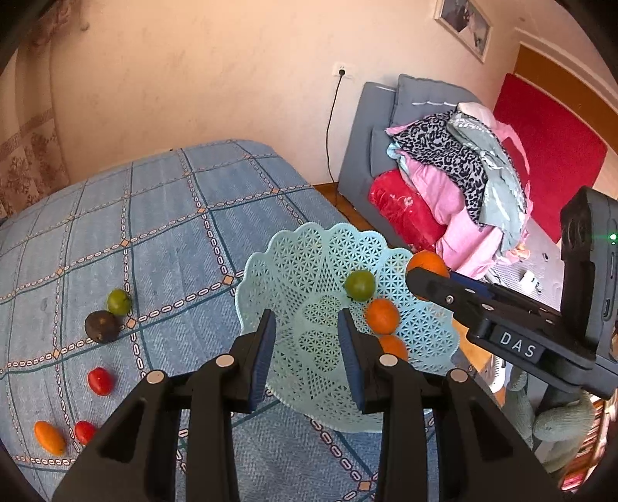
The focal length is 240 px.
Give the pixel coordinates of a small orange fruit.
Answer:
[49, 437]

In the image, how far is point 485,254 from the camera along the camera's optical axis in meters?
0.898

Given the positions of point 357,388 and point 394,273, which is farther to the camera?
point 394,273

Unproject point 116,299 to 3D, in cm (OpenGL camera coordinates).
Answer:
(-20.2, -4.8, -18.9)

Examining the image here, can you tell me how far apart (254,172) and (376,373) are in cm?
40.4

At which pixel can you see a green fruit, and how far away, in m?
(118, 301), 0.190 m

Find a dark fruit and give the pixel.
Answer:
(102, 326)

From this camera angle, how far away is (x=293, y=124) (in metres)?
1.220

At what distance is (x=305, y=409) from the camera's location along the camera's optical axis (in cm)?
13.3

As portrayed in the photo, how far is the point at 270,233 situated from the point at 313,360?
176mm

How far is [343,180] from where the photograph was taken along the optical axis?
1.688 metres

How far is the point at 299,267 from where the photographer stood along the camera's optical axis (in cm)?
25.5

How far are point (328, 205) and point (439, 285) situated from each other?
0.912 ft

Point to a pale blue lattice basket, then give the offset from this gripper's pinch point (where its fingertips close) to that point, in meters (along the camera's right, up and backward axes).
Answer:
[309, 270], offset (0.003, 0.017, -0.131)

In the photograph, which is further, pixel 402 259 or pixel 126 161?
pixel 126 161

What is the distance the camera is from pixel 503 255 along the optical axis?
87.3 centimetres

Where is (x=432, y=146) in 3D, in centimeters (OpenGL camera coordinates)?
(74.6, 63.7, -115.6)

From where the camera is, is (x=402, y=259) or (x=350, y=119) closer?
(x=402, y=259)

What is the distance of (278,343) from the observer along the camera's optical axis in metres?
0.199

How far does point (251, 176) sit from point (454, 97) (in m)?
1.895

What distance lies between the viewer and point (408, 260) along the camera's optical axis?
26.1cm
